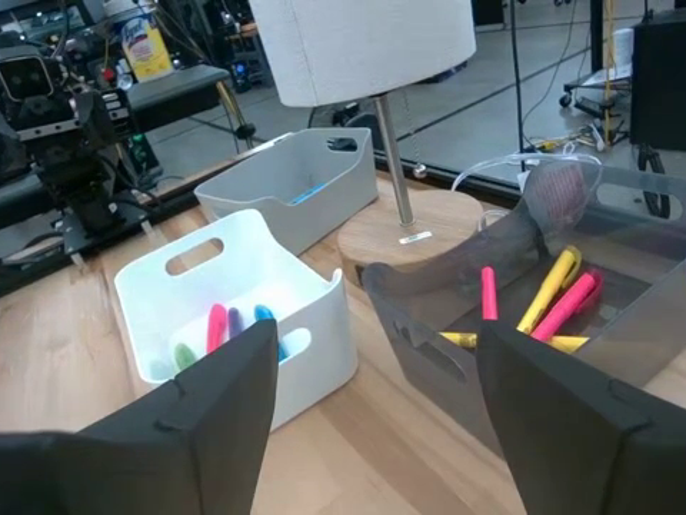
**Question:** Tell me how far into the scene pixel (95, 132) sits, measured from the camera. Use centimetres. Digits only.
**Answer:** 53

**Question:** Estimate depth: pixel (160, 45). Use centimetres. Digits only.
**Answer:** 130

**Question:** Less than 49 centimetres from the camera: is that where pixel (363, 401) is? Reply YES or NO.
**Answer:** YES

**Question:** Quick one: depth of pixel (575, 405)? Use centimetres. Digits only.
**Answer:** 7

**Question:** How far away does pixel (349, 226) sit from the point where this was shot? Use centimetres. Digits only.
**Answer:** 47

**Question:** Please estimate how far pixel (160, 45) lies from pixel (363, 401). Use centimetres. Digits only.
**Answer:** 132

